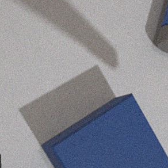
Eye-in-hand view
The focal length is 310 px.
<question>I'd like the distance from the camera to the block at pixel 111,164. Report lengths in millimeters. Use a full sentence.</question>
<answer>Seen from the camera, the block at pixel 111,164 lies at a depth of 149mm.</answer>
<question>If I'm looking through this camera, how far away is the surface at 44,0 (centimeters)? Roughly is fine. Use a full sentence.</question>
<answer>The depth of the surface at 44,0 is 18cm.</answer>
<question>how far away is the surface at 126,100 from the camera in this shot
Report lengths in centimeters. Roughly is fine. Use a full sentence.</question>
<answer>In camera coordinates, the surface at 126,100 has a depth of 16cm.</answer>
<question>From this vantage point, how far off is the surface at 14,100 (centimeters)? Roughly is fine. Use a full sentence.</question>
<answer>The range from the camera to the surface at 14,100 is 16cm.</answer>
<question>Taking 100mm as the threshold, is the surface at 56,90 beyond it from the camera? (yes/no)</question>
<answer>Yes</answer>
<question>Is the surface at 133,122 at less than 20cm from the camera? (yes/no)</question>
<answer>Yes</answer>
